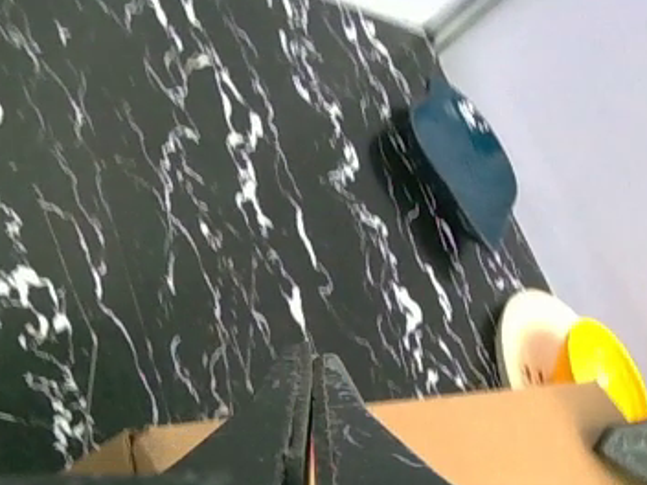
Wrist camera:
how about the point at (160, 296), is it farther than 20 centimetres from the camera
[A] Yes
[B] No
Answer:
[A] Yes
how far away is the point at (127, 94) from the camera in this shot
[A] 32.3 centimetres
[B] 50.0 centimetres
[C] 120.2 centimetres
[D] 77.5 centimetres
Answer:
[B] 50.0 centimetres
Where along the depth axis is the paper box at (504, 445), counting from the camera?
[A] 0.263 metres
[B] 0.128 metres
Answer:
[A] 0.263 metres
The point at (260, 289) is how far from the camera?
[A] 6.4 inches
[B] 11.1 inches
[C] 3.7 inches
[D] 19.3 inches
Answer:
[D] 19.3 inches
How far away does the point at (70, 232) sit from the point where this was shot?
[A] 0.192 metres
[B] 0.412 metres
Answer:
[B] 0.412 metres
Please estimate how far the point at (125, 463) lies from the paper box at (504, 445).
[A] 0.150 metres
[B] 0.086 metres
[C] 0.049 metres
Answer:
[A] 0.150 metres
